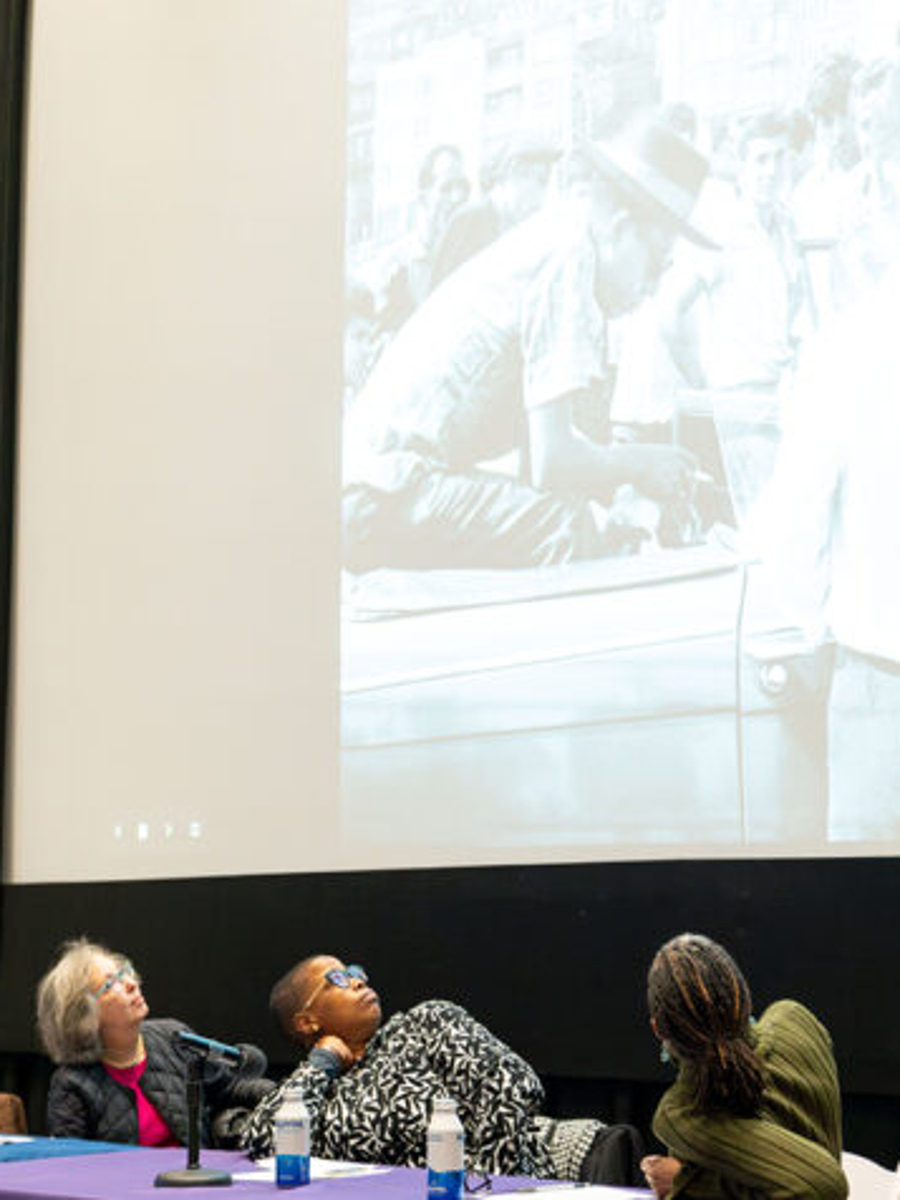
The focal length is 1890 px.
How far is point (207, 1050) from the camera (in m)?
3.506
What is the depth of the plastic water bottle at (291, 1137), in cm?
343.8
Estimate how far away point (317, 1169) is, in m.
3.627
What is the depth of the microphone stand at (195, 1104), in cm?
350.4
